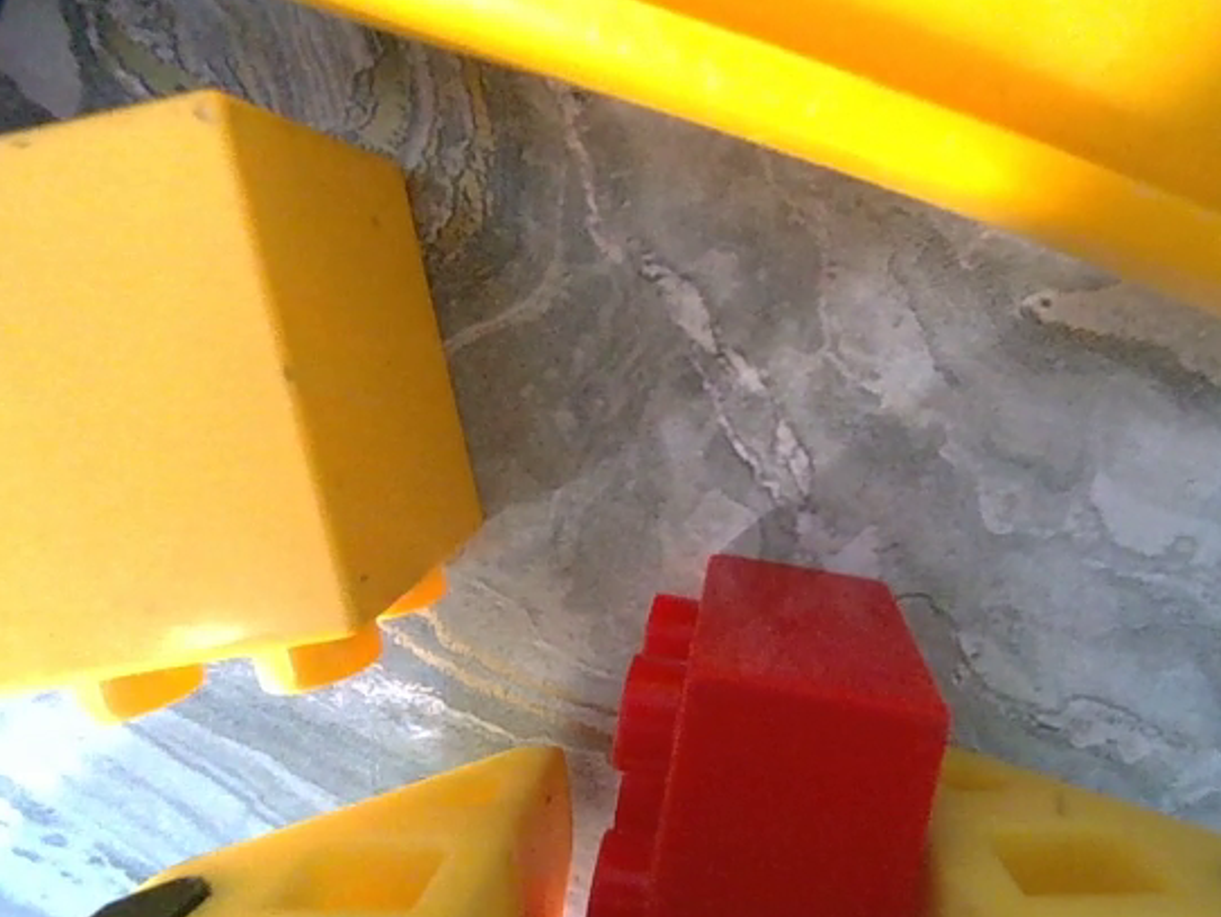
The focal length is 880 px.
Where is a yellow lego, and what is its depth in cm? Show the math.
Location: (228, 472)
Opposite edges: (233, 100), (233, 656)
Size in pixels = 656 - 100 = 556 px
Real size ≈ 3.9 cm
Distance from the camera = focal length × real size / size in pixels = 880 × 3.9 / 556 = 6.2 cm
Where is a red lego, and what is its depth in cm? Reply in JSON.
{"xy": [780, 744], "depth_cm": 6.3}
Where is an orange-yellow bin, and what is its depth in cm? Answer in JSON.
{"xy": [1174, 95], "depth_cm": 4.9}
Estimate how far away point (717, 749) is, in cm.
6.3
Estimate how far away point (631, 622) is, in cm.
9.5
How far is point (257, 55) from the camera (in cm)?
8.7
